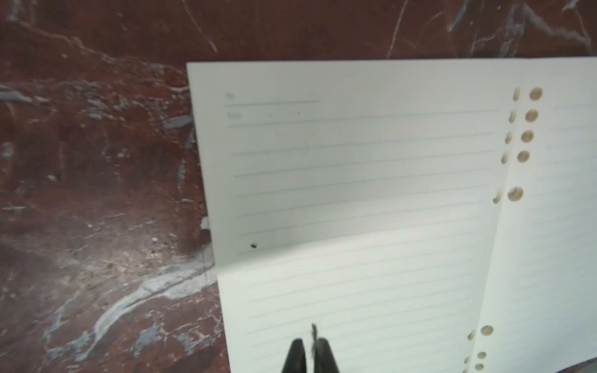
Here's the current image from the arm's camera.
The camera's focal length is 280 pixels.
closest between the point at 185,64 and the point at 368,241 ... the point at 185,64
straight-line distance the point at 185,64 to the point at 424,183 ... 11 cm
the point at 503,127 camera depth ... 14 cm
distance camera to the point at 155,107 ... 10 cm
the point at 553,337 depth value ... 20 cm
